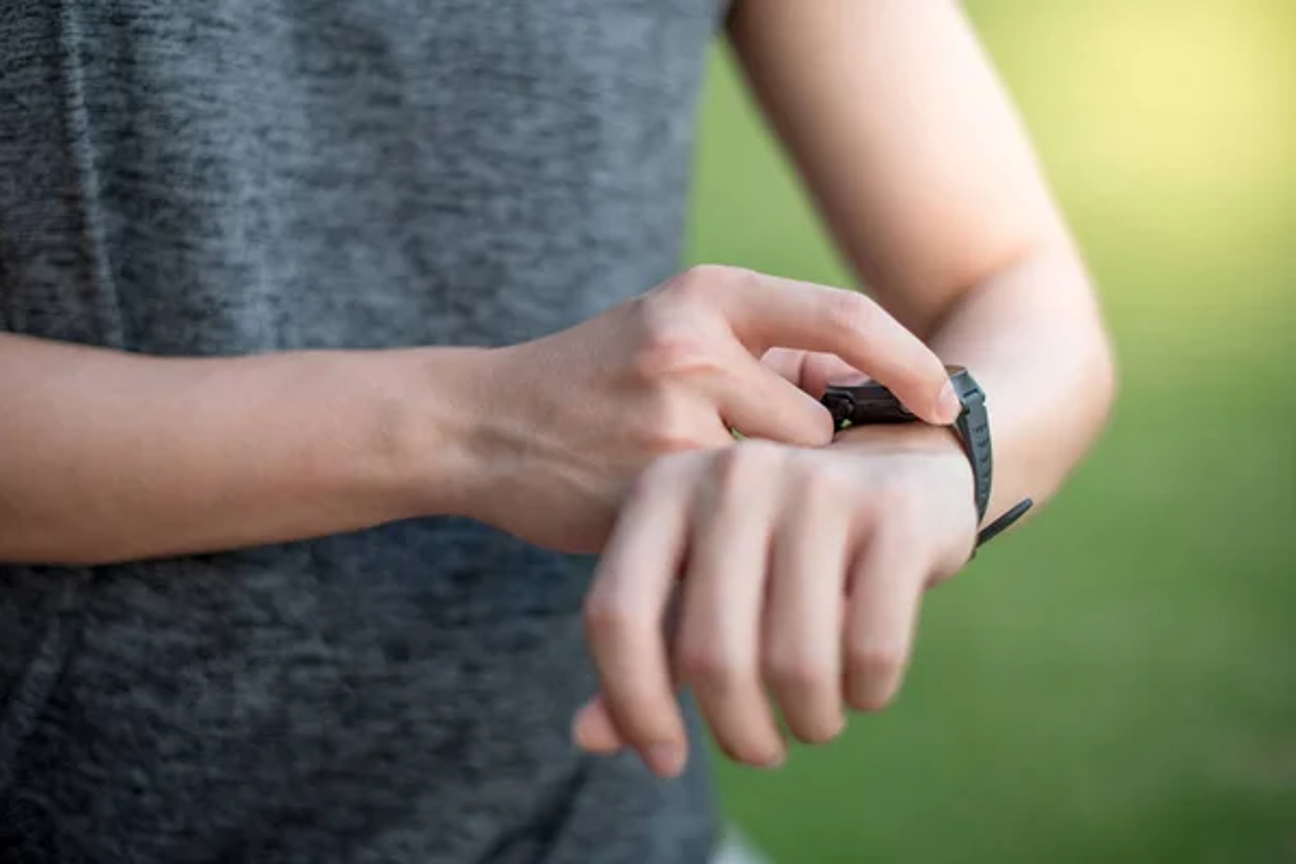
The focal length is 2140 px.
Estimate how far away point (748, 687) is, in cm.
61.8
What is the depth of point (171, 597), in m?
0.79
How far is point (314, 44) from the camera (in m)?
0.80
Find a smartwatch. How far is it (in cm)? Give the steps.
Pixel: (964, 426)
Edges: (830, 385), (1033, 502)
Size in the image = √((1033 − 830)² + (502 − 385)²) = 234 px
True size ≈ 7.8 cm
Depth = focal length × true size ÷ size in the image = 2140 × 7.8 ÷ 234 = 71.3 cm
